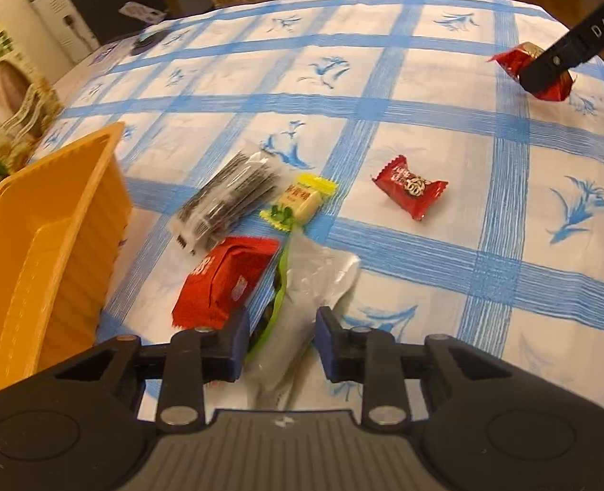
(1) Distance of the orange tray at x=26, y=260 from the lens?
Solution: 298 mm
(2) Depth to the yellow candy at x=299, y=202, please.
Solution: 214 mm
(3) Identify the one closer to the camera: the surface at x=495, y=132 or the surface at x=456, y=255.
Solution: the surface at x=456, y=255
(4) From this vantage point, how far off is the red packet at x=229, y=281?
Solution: 189 mm
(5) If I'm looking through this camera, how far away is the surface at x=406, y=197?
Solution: 196 mm
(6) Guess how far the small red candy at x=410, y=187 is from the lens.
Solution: 193 mm
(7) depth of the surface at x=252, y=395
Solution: 152 mm
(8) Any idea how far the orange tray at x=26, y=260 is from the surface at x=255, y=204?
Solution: 275 mm
